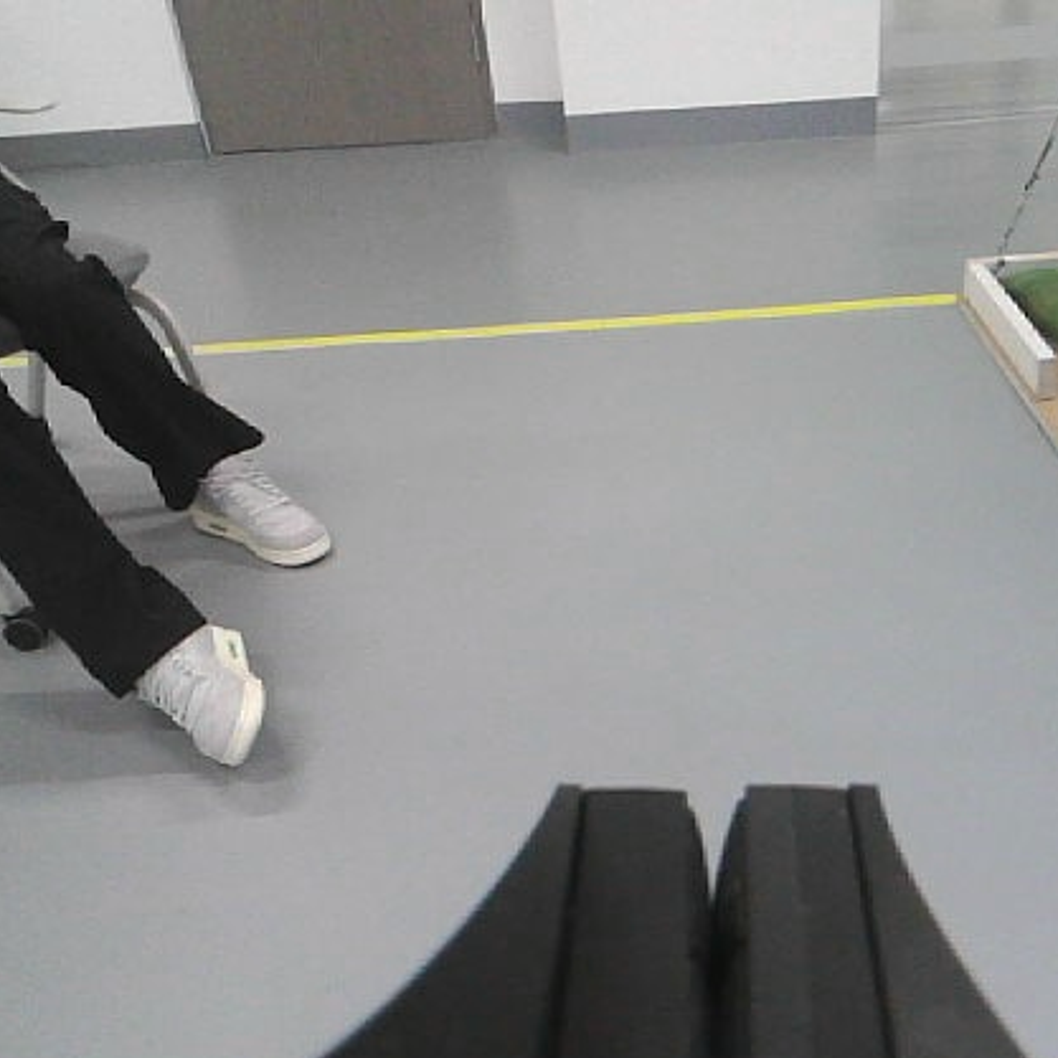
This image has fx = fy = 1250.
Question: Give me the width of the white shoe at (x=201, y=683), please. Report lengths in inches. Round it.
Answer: 4 in

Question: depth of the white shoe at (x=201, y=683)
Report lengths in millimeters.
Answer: 1476 mm

